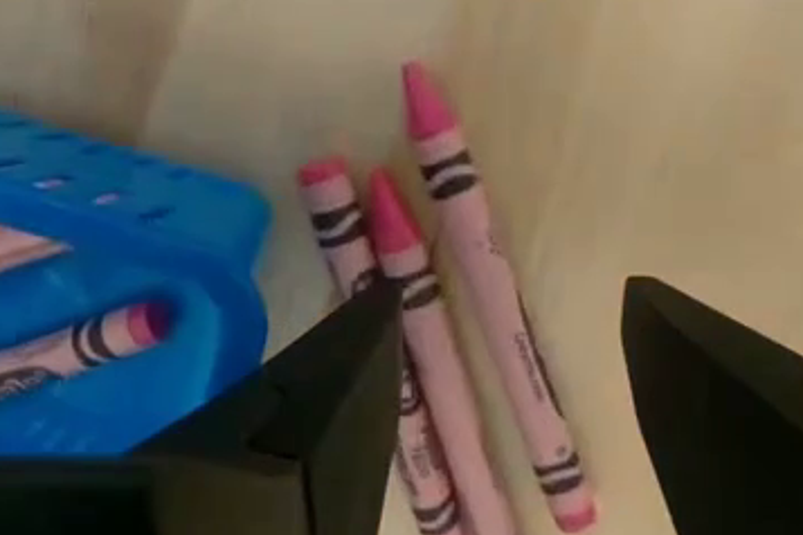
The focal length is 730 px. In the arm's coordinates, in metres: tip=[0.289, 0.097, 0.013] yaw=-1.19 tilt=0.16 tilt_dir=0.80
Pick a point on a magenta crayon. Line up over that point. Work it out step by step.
Magenta crayon: at (439, 365)
Where the gripper would land: (520, 254)
Error right in the image ≈ -0.014 m
Error up in the image ≈ -0.020 m
Image right, in the arm's axes = (cos(yaw), sin(yaw)) = (cos(-1.19), sin(-1.19)) = (0.372, -0.928)
Image up, in the arm's axes = (-sin(yaw), cos(yaw)) = (0.928, 0.372)
Move = error right × image right + error up × image up = -0.014 × (0.372, -0.928) + (-0.020) × (0.928, 0.372) = (-0.024, 0.006) m
Target = tip + move = (0.289, 0.097) + (-0.024, 0.006) = (0.265, 0.103) m
Length of the move = √((-0.024)² + 0.006²) = 0.025 m
Lined up before moving (within 0.02 m)? 0.025 ≥ 0.02, so no
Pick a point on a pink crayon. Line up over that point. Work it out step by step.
Pink crayon: at (448, 171)
Where the gripper would land: (520, 254)
Error right in the image ≈ -0.013 m
Error up in the image ≈ 0.015 m
Image right, in the arm's axes = (cos(yaw), sin(yaw)) = (cos(-1.19), sin(-1.19)) = (0.372, -0.928)
Image up, in the arm's axes = (-sin(yaw), cos(yaw)) = (0.928, 0.372)
Move = error right × image right + error up × image up = -0.013 × (0.372, -0.928) + 0.015 × (0.928, 0.372) = (0.009, 0.018) m
Target = tip + move = (0.289, 0.097) + (0.009, 0.018) = (0.298, 0.115) m
Length of the move = √(0.009² + 0.018²) = 0.02012 m
Lined up before moving (within 0.02 m)? 0.02012 ≥ 0.02, so no
